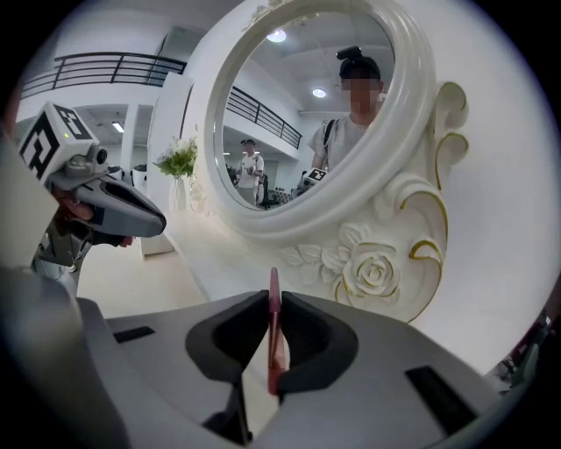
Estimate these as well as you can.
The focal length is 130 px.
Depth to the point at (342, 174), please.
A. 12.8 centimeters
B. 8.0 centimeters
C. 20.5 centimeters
A
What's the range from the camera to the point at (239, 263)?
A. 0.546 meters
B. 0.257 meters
B
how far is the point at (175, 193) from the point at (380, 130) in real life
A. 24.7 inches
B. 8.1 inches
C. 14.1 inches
A
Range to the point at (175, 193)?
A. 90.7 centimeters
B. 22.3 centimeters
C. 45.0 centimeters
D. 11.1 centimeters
C
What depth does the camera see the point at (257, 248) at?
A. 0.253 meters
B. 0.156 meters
A
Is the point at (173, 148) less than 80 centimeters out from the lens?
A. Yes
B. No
A
